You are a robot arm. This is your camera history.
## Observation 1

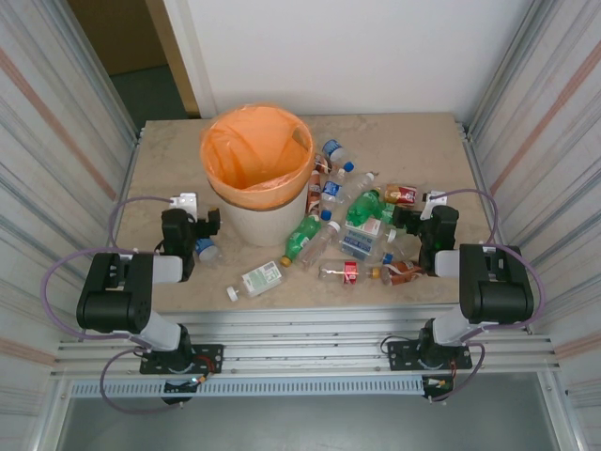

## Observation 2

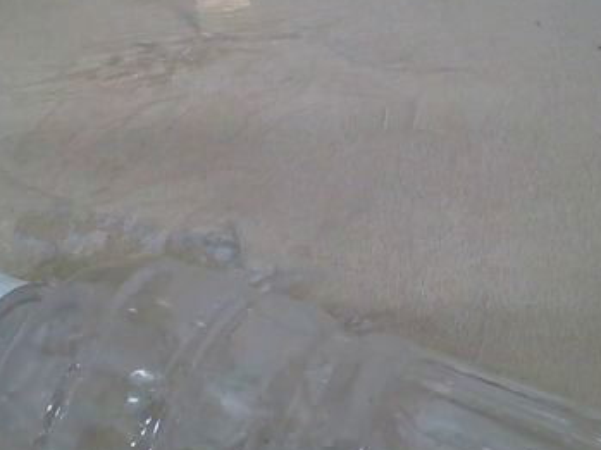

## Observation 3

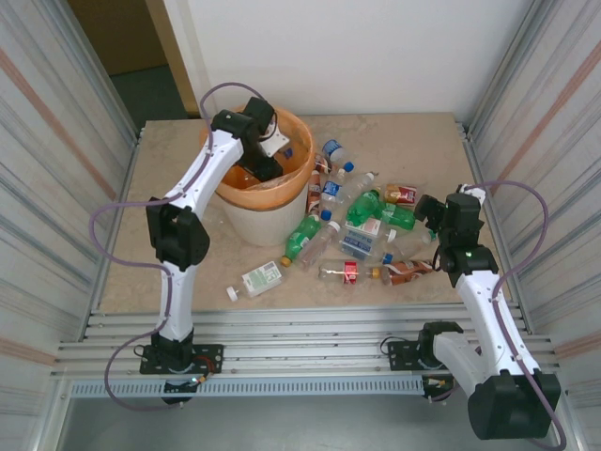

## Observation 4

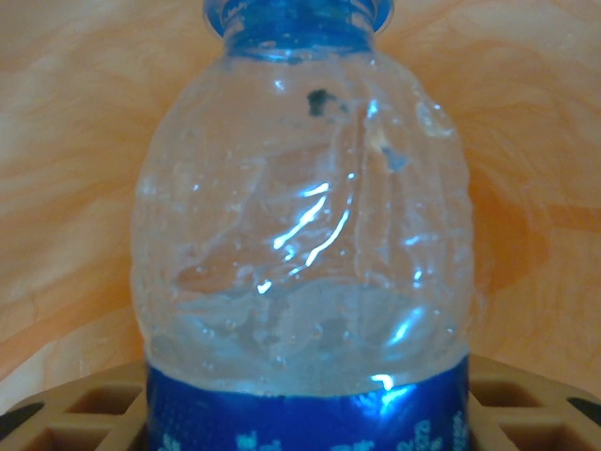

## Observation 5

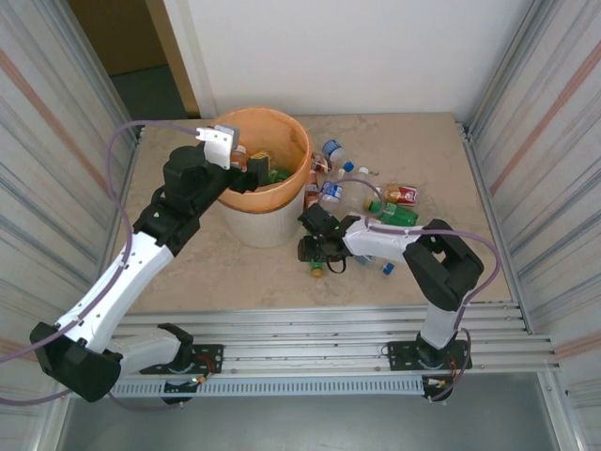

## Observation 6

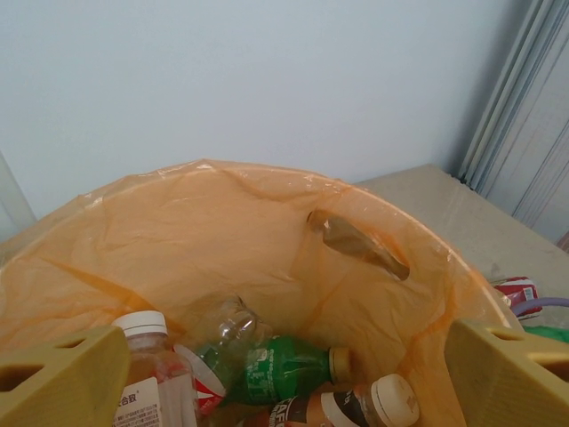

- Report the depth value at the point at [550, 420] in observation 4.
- 0.055 m
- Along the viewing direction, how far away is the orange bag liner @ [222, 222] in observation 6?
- 0.288 m
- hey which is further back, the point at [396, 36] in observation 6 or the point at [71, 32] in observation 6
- The point at [396, 36] in observation 6
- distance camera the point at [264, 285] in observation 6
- 0.332 m
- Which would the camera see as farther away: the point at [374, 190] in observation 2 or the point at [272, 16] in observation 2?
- The point at [272, 16] in observation 2
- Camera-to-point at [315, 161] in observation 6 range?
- 0.718 m
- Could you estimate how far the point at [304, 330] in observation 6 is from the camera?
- 0.340 m
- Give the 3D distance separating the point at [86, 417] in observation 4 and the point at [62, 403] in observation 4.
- 0.008 m
